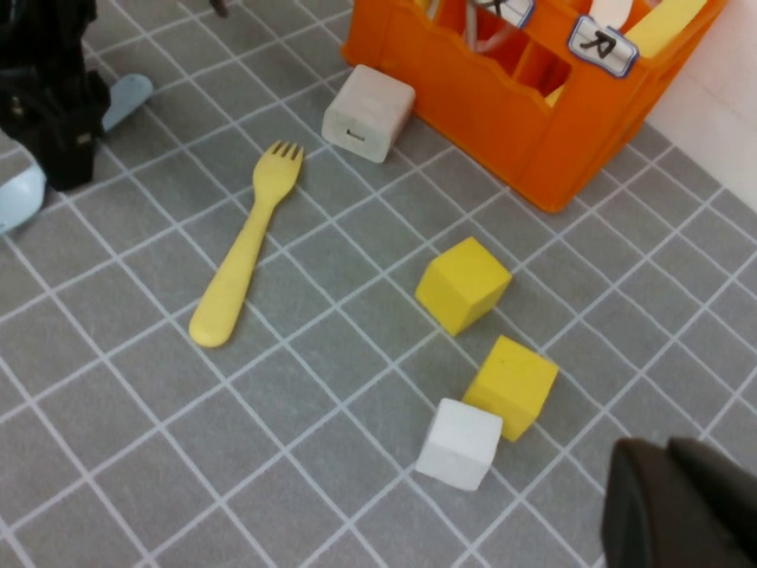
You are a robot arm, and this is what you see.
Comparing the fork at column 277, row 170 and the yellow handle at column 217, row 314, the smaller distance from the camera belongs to the yellow handle.
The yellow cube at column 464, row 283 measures 48 millimetres across.
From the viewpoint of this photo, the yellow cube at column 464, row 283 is 400 millimetres away.
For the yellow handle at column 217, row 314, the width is 19 millimetres.
